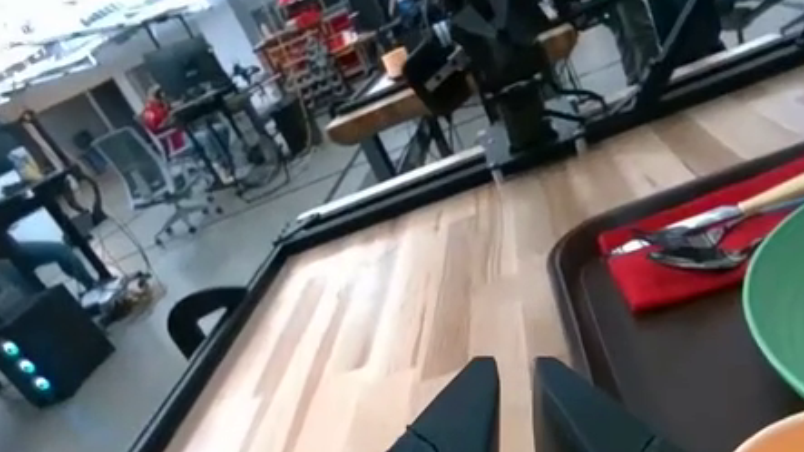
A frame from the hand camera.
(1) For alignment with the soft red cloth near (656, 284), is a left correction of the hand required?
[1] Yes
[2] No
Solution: [2]
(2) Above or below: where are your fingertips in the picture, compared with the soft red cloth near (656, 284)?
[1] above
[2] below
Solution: [2]
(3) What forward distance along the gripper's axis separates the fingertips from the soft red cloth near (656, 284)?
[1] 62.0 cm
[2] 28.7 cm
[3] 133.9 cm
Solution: [2]
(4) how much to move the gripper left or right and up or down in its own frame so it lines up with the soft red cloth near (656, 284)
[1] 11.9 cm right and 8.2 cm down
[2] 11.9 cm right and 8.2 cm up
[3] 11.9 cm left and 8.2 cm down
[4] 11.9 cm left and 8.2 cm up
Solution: [1]
